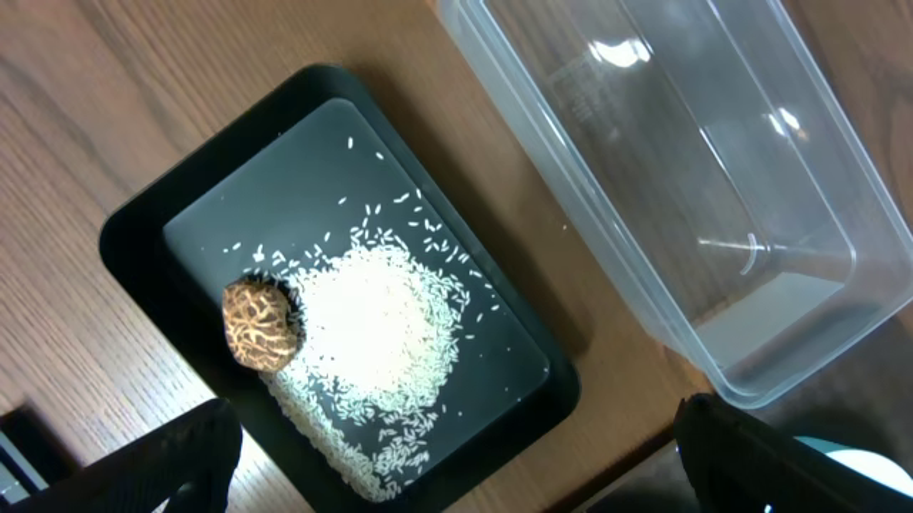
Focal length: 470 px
Relative to where the hand is now, is the black tray at (287, 171) left or right?
Answer: Looks like left.
Would moving the gripper 3.7 inches in its pointing direction leave it still before the black tray at (287, 171)?
Answer: yes
